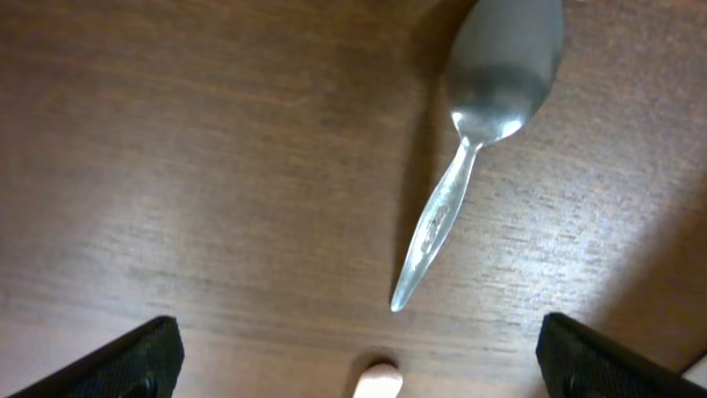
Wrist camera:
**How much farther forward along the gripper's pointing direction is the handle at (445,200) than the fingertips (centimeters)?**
4.0 cm.

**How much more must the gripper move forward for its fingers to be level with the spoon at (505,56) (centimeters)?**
3.3 cm.

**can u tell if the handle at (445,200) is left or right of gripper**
Right.

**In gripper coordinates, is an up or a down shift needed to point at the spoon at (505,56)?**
Up.

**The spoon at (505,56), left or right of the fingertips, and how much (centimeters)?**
Right 3.8 cm.

